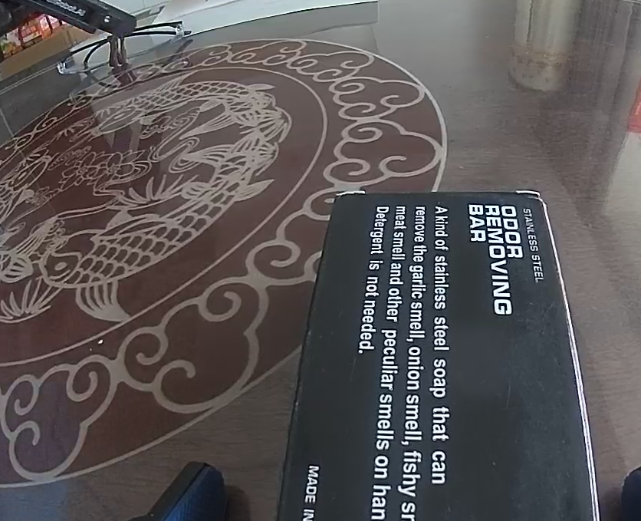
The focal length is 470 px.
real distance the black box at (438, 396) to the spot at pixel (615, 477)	60 mm
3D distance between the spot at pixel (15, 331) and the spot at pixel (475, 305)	181 mm
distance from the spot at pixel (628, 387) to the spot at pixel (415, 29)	286 mm
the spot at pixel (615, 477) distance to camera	93 mm
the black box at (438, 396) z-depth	84 mm
